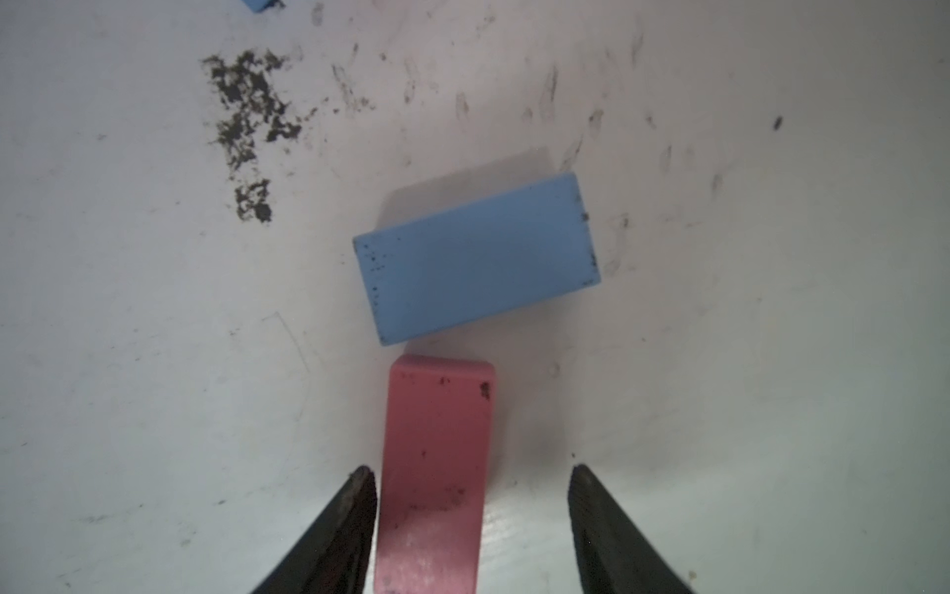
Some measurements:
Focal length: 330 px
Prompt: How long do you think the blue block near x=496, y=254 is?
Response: around 2.3 inches

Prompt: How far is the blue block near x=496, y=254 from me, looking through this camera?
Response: around 3.4 inches

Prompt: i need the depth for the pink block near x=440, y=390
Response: around 3.3 inches

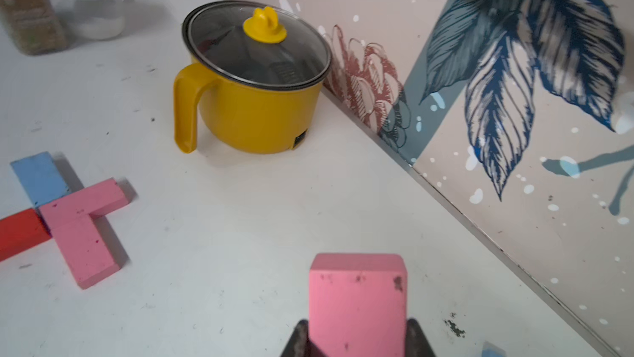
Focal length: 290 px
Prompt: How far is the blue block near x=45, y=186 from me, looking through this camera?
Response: around 11.0 inches

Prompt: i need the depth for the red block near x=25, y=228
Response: around 10.1 inches

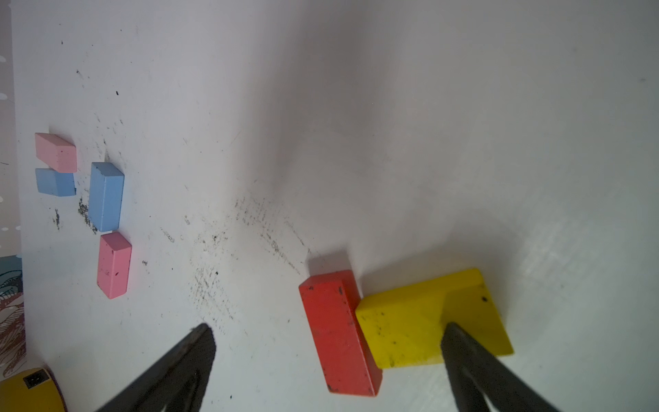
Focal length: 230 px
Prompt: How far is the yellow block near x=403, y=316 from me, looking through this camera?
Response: around 4.3 inches

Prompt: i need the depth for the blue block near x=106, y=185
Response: around 8.6 inches

